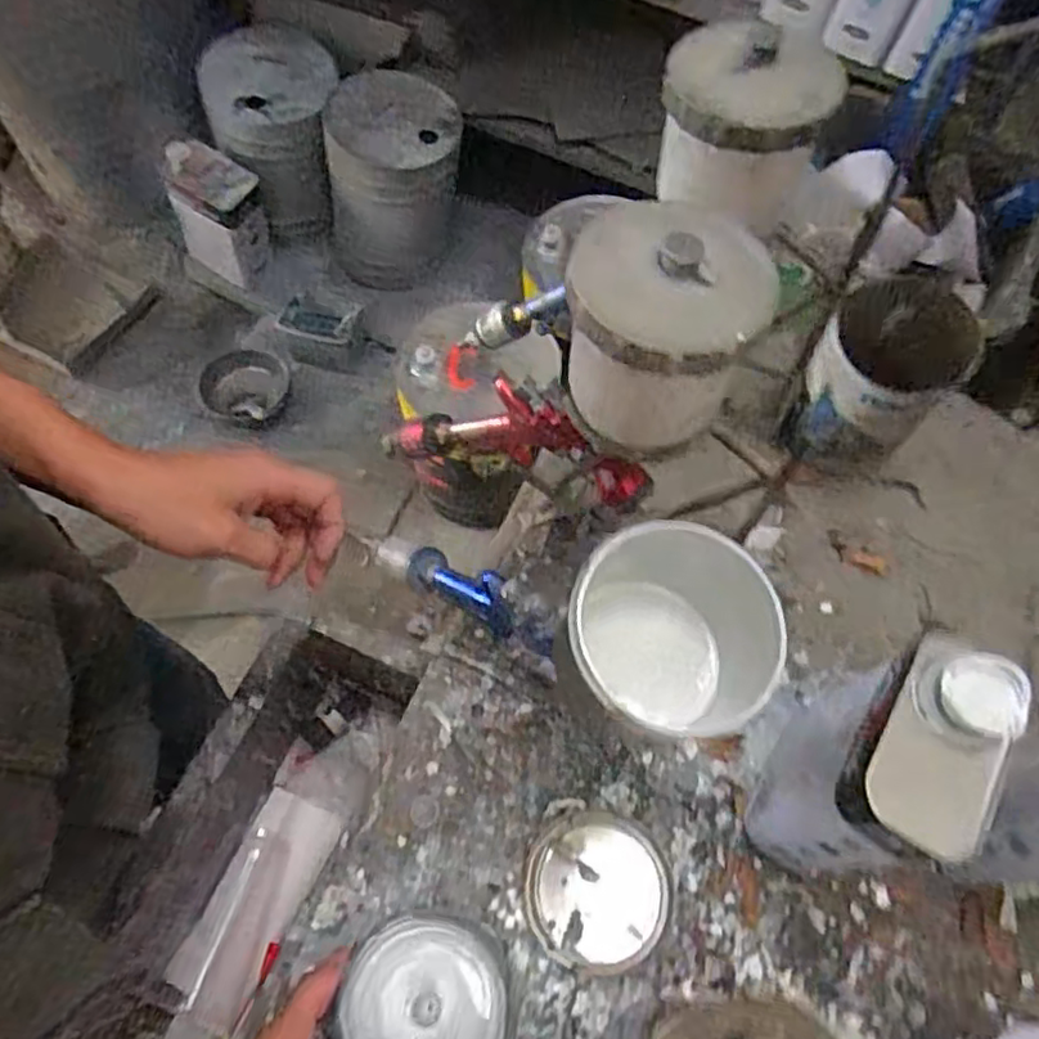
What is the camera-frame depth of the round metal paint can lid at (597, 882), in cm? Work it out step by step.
Edges: (597, 810), (597, 976)
True span parallel to the image plane ≈ 11.0 cm
Apparent span = 976 - 810 = 166 px
Focal length ≈ 780 px
Distance = focal length * true span / apparent span = 780 * 11.0 / 166 = 51.7 cm
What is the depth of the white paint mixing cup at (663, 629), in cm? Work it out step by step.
Edges: (567, 635), (787, 636)
True span parallel to the image plane ≈ 11.1 cm
Apparent span = sqrt((787 - 567)^2 + (636 - 635)^2) = 220 px
Distance = focal length * true span / apparent span = 780 * 11.1 / 220 = 39.4 cm
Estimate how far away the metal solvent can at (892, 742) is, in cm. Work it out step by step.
Edges: (746, 808), (1038, 807)
True span parallel to the image plane ≈ 17.9 cm
Apparent span = sqrt((1038 - 746)^2 + (808 - 807)^2) = 292 px
Distance = focal length * true span / apparent span = 780 * 17.9 / 292 = 47.8 cm
